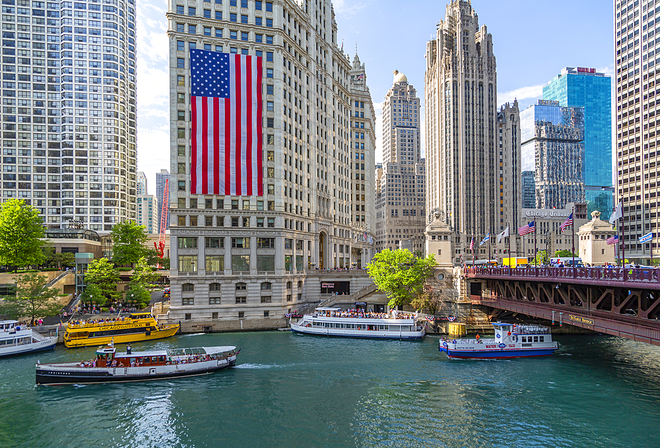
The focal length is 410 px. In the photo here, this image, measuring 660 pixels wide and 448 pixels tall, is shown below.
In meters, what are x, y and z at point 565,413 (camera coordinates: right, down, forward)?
(22.10, 17.74, 38.41)

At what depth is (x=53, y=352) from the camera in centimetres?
5975

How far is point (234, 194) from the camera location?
77.1 metres

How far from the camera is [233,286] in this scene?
76.8 m

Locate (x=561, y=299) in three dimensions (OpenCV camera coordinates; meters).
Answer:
(36.70, 12.01, 64.88)

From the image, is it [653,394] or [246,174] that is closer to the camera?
[653,394]

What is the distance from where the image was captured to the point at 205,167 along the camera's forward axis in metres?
75.8

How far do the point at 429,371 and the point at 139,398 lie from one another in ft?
109

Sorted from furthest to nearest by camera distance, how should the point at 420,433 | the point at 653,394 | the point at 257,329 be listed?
the point at 257,329, the point at 653,394, the point at 420,433

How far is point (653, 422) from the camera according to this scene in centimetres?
3575

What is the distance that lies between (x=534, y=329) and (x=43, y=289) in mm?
79248

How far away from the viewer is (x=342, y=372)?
163 ft

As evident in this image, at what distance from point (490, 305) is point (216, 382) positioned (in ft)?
153

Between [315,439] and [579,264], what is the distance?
6031 centimetres

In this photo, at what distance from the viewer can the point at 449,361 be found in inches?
2175

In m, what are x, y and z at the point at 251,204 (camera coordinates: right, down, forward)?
(-15.23, -3.70, 79.19)

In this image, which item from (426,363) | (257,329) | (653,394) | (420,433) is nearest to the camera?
(420,433)

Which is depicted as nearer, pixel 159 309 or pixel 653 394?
pixel 653 394

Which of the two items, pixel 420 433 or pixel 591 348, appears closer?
pixel 420 433

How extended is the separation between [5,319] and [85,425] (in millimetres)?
46779

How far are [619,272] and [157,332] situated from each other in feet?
208

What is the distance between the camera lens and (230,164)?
77.5 m

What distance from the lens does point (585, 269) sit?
44219mm
